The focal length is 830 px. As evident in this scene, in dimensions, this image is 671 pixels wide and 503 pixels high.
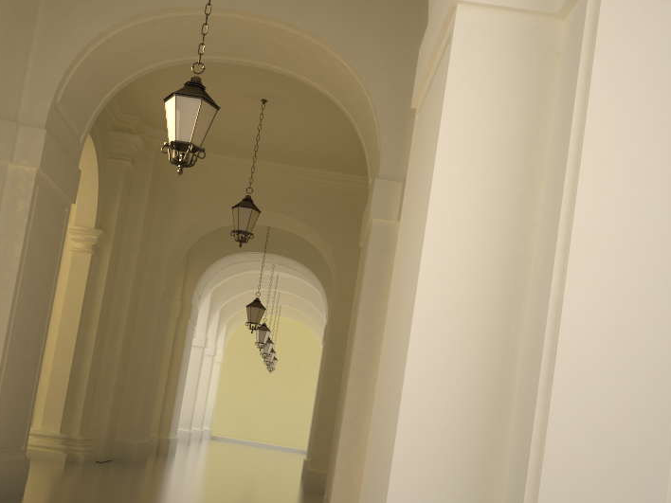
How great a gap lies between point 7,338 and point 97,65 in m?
3.30

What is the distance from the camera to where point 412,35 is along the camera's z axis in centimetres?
930

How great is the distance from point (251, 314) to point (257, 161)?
4081mm

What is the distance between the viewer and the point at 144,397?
1669 cm

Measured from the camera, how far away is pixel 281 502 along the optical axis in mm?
13336

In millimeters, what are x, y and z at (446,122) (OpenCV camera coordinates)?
(556, -640, 4328)

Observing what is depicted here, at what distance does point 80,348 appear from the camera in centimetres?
1503

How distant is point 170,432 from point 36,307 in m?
12.4

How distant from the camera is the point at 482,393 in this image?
4.06 m

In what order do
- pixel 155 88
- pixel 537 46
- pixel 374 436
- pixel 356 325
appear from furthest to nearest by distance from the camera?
pixel 155 88, pixel 356 325, pixel 374 436, pixel 537 46

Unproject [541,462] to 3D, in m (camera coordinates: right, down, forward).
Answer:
(0.90, 0.93, 3.63)

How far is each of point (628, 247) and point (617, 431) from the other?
0.82 metres

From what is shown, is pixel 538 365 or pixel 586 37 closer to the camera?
pixel 538 365

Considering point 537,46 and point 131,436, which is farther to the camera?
point 131,436

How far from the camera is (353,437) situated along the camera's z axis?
27.5 ft

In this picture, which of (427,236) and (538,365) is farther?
(427,236)

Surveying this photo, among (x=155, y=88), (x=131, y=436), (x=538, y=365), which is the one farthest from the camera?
(x=131, y=436)

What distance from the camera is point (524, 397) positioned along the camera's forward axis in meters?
3.90

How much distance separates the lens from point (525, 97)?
14.4ft

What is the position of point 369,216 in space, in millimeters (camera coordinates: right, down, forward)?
(351, -361, 8955)

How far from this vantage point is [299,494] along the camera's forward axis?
602 inches

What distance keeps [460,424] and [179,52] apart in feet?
24.5

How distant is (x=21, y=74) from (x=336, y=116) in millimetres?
6583
